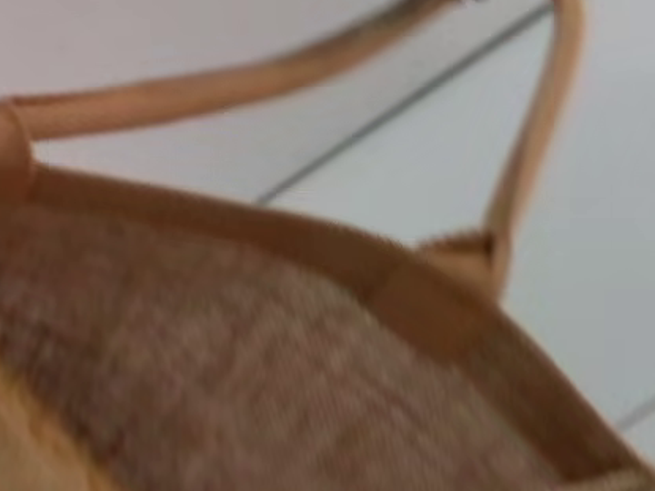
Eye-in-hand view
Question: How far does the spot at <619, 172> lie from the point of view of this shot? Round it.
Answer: 56 centimeters

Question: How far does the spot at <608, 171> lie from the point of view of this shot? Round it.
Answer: 56 centimeters

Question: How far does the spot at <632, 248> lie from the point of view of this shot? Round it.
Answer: 55 centimeters

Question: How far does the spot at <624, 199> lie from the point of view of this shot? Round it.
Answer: 55 centimeters

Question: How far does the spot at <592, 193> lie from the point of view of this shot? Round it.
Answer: 56 centimeters

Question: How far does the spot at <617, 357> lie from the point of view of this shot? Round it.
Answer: 55 centimeters

